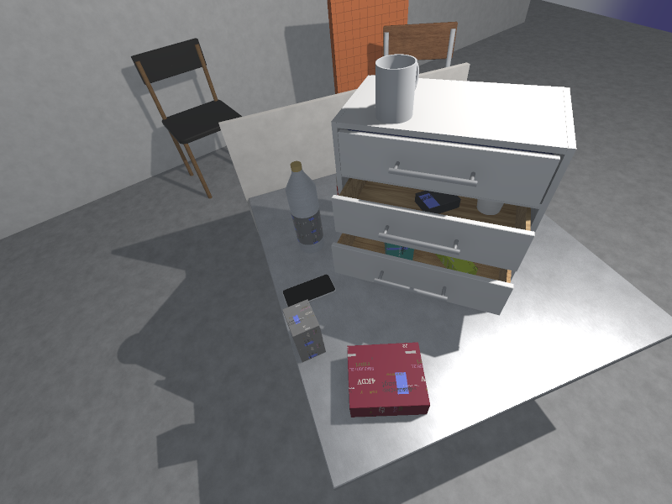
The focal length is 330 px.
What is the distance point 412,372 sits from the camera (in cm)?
74.4

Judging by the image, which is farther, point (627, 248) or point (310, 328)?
point (627, 248)

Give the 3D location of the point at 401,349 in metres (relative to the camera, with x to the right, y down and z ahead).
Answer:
(0.155, 0.227, 0.784)

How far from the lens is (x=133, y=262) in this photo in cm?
203.3

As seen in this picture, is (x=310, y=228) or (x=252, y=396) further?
(x=252, y=396)

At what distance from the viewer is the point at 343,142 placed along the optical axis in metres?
0.687

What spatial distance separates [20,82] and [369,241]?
2.355m

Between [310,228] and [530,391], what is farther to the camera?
[310,228]

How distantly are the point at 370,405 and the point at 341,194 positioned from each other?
18.16 inches

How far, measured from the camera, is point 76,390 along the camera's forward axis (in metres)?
1.516

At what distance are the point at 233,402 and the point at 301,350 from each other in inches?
31.99

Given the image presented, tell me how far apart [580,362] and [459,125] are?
0.629 meters

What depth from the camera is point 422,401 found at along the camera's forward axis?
2.304ft

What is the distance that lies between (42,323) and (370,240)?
191.3 cm

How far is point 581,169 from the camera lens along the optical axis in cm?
226.1

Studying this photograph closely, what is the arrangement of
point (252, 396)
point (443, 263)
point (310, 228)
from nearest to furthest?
1. point (443, 263)
2. point (310, 228)
3. point (252, 396)

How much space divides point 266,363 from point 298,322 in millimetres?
860

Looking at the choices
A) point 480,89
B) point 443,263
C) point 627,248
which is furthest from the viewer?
point 627,248

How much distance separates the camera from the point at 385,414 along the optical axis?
2.427 feet

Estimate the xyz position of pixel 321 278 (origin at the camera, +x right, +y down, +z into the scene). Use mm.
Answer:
(-45, 80, 1016)

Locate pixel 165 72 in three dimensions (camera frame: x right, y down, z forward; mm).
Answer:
(-1093, -1147, 2138)

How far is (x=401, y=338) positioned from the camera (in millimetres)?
871

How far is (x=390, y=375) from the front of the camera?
74.4 cm
